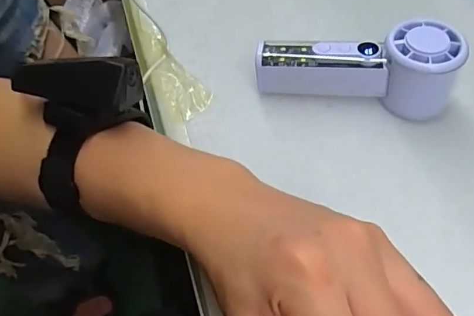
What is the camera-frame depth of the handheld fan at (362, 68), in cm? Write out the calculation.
Edges: (255, 60), (467, 60)
Actual span across the line of sight ≈ 16.4 cm
Span in the image = 467 - 255 = 212 px
Focal length ≈ 450 px
Depth = focal length × actual span / span in the image = 450 × 16.4 / 212 = 34.8 cm
